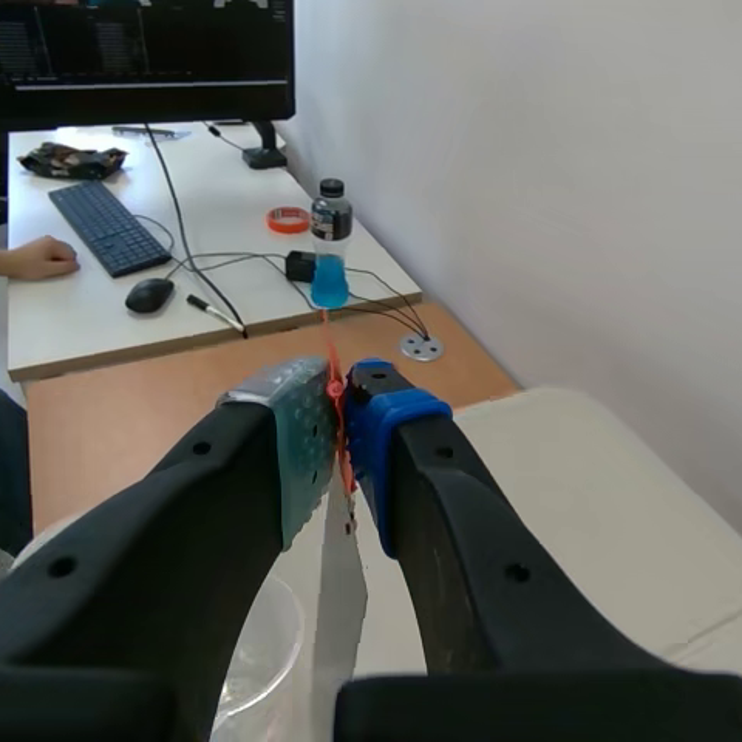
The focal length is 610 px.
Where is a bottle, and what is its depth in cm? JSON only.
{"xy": [331, 209], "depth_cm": 96.4}
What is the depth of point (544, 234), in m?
0.834
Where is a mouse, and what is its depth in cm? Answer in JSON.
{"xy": [152, 292], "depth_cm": 102.8}
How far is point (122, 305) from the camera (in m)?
1.034
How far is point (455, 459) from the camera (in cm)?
9.0
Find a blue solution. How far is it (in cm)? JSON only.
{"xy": [331, 292], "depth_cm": 107.6}
